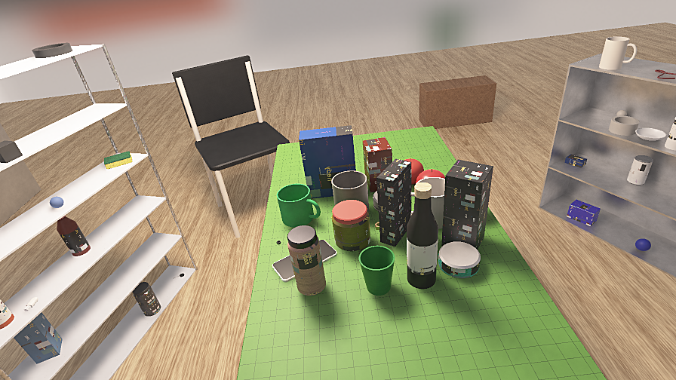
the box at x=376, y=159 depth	1.05 metres
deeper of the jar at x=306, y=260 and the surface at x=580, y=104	The surface at x=580, y=104
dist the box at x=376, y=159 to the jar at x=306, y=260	0.42 metres
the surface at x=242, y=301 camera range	1.74 metres
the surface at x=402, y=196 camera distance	0.87 metres
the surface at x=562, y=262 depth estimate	1.73 metres
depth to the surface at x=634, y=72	1.51 metres
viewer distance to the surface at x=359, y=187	0.95 metres
